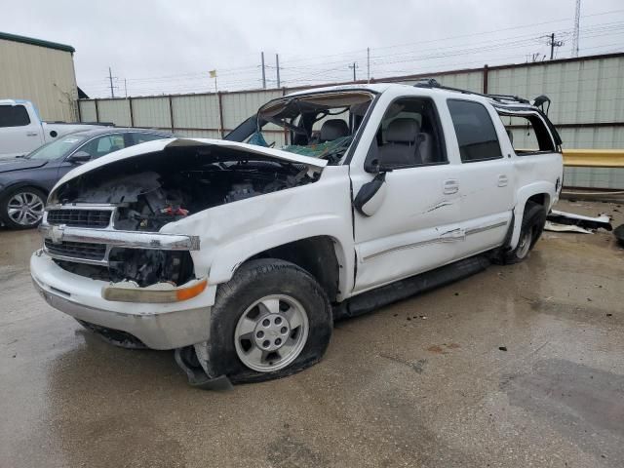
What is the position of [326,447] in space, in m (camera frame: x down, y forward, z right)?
(1.06, 2.51, 0.07)

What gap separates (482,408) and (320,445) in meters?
0.97

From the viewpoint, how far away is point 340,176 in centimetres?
333

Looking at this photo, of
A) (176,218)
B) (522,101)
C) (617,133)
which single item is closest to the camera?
(176,218)

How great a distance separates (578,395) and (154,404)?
248 centimetres

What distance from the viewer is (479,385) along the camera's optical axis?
308cm

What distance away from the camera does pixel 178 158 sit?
10.7 ft

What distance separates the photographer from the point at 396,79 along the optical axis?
416 inches

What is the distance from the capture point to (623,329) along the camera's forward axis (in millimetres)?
3934

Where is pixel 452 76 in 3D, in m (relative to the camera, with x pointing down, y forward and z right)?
(-3.35, 10.71, 3.00)

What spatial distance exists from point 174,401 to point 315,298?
1.03m

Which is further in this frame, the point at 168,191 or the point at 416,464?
the point at 168,191

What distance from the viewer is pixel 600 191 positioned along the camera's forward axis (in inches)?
385

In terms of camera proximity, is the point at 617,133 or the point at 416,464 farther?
the point at 617,133

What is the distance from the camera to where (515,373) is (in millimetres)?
3221

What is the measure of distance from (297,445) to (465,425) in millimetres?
898

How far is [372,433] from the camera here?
2.61 m

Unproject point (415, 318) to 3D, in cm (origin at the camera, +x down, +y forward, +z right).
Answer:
(70, 418, 86)

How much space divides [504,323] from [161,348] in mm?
2729

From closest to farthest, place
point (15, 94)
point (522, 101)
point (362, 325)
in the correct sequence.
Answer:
point (362, 325), point (522, 101), point (15, 94)

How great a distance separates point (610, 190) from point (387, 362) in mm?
8363

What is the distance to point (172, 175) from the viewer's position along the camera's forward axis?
3.28 m

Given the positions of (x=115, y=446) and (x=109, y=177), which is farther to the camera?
(x=109, y=177)
